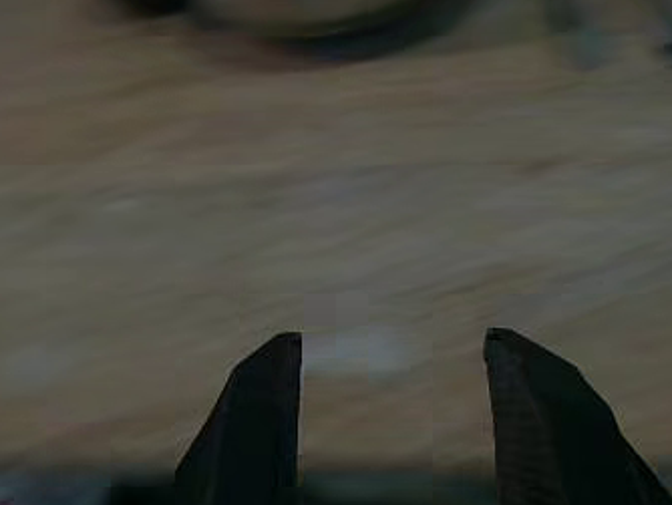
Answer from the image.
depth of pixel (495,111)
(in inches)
12.8 inches
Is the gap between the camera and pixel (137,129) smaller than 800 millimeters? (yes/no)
Yes
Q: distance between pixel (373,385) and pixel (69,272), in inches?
5.0 inches
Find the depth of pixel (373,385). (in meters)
0.221 meters
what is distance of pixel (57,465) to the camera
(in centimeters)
22.0 centimeters
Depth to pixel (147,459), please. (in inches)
8.4 inches
